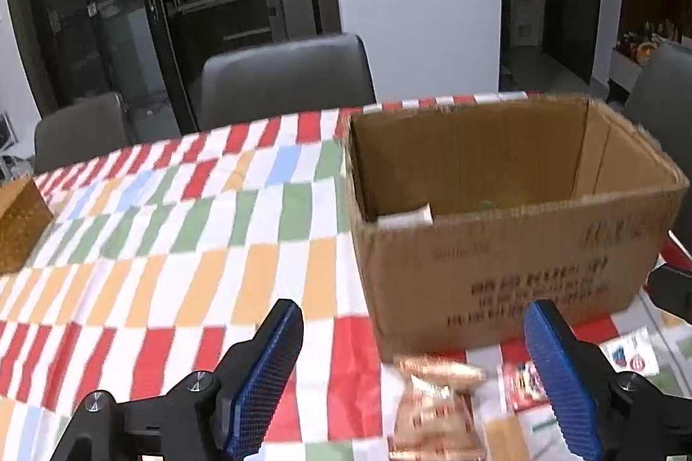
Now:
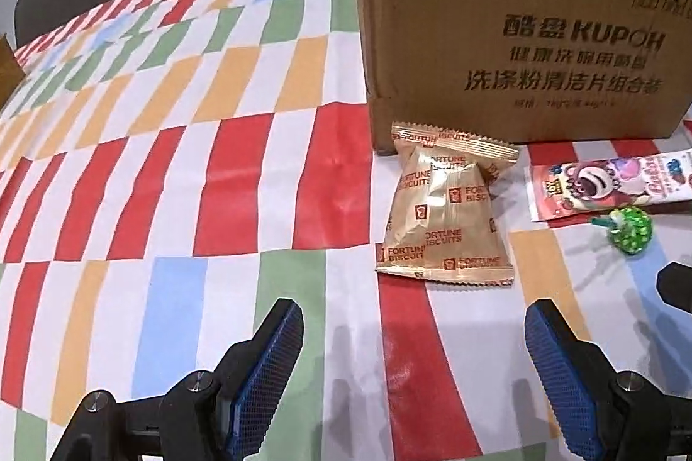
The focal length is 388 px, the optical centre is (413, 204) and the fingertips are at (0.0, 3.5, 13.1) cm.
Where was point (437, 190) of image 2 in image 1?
[427, 409]
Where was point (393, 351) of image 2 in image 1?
out of view
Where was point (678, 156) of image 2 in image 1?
[623, 342]
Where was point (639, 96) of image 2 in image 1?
[591, 298]
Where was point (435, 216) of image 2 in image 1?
[427, 425]
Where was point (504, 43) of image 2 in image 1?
[472, 298]
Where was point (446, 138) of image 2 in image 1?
[433, 364]
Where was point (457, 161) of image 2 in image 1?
[441, 387]
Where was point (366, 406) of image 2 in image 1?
out of view
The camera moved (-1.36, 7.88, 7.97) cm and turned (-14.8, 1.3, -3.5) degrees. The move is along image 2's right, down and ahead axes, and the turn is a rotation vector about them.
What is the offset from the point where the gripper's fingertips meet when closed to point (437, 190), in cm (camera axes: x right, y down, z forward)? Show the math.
Same point in image 1: (427, 409)
Lens distortion: too large to triangulate
Estimated depth ≈ 17.8 cm
Right of the camera = (x - centre x) · depth / focal length = (437 - 413) · 17.8 / 388 = 1.1 cm
Down from the camera = (y - centre y) · depth / focal length = (190 - 204) · 17.8 / 388 = -0.6 cm
From the fingertips = (right, down, depth) - fingertips = (1.1, -0.6, 17.8) - (0.0, 3.5, 13.1) = (1.1, -4.1, 4.7) cm
Would closing now pinch that exact spot? no
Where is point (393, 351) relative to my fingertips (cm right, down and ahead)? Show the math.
Same point in image 1: out of view, so can't triangulate
Estimated depth ≈ 16.7 cm
Right of the camera ≈ -0.9 cm
Down from the camera ≈ 6.6 cm
From the fingertips = (right, down, depth) - fingertips = (-0.9, 6.6, 16.7) - (0.0, 3.5, 13.1) = (-0.9, 3.1, 3.6) cm
Would closing now pinch that exact spot? no
